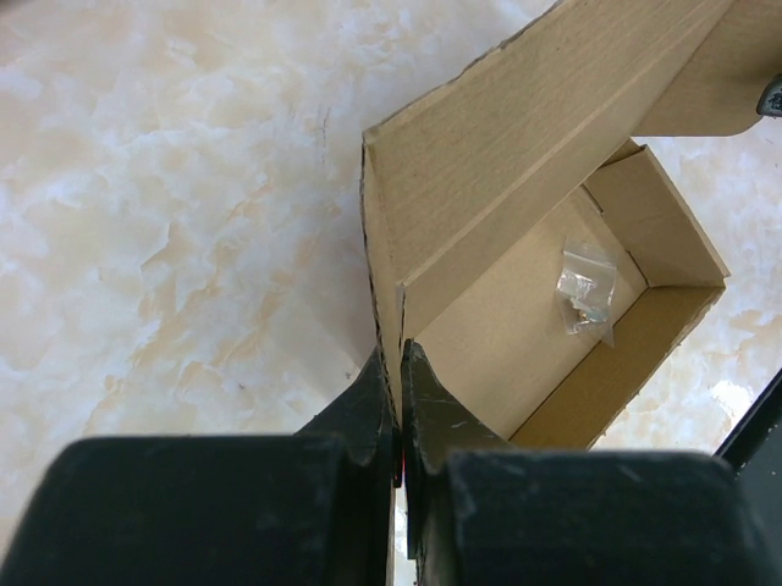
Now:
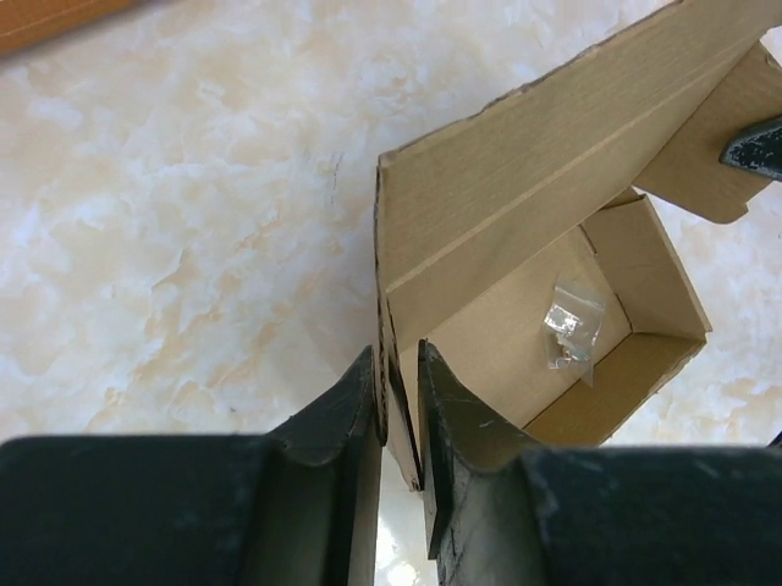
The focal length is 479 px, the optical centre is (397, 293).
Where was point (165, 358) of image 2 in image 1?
[164, 339]
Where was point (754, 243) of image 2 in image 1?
[752, 174]
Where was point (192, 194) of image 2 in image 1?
[173, 163]
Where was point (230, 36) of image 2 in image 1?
out of view
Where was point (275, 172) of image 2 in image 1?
[260, 133]
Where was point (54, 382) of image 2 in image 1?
[47, 376]
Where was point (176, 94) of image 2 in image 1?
[143, 55]
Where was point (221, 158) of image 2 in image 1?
[200, 121]
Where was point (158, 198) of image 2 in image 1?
[136, 170]
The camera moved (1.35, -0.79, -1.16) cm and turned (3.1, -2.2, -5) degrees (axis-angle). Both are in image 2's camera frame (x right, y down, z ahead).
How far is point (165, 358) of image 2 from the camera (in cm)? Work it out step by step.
In image 1: (164, 339)
Lens distortion: small
Without the rotation = (164, 339) rotated by (-3.1, 2.2, 5) degrees = (181, 345)
Disparity in x = 181 - 165 = 16 px
Pixels from centre = 181 - 397 = -216 px
Depth = (focal length * move right - pixels from centre * move ahead) / disparity = (479 * 1.35 - (-216) * (-1.16)) / 16 = (646.65 - 250.56) / 16 = 396.09 / 16 = 24.8 cm
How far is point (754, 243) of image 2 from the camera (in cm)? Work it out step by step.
In image 1: (752, 174)
Lens distortion: small
Without the rotation = (752, 174) rotated by (-3.1, 2.2, 5) degrees = (786, 231)
Disparity in x = 786 - 754 = 32 px
Pixels from centre = 786 - 397 = 389 px
Depth = (focal length * move right - pixels from centre * move ahead) / disparity = (479 * 1.35 - 389 * (-1.16)) / 32 = (646.65 - (-451.24)) / 32 = 1097.89 / 32 = 34.3 cm
